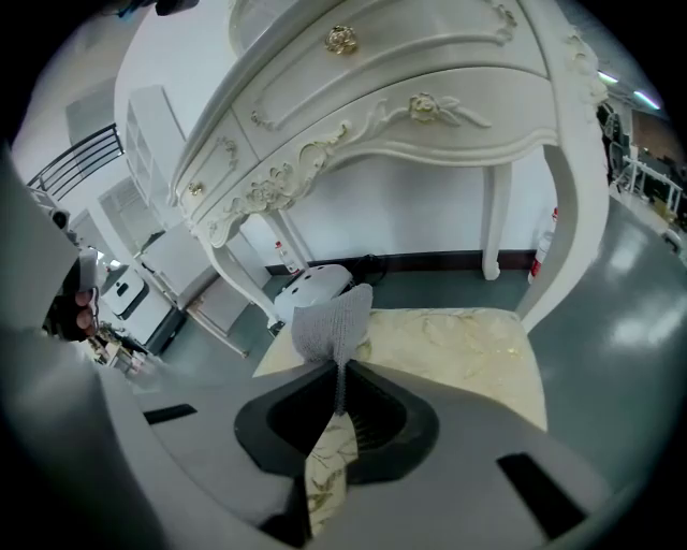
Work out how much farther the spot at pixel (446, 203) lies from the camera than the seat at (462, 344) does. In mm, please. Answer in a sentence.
Along the viewing axis, the spot at pixel (446, 203) lies beyond the seat at (462, 344) by 409 millimeters.
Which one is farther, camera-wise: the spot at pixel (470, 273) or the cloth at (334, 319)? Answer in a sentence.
Of the two, the spot at pixel (470, 273) and the cloth at (334, 319), the farther is the spot at pixel (470, 273).
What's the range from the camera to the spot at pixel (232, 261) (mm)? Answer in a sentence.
The spot at pixel (232, 261) sits 553 millimeters from the camera.
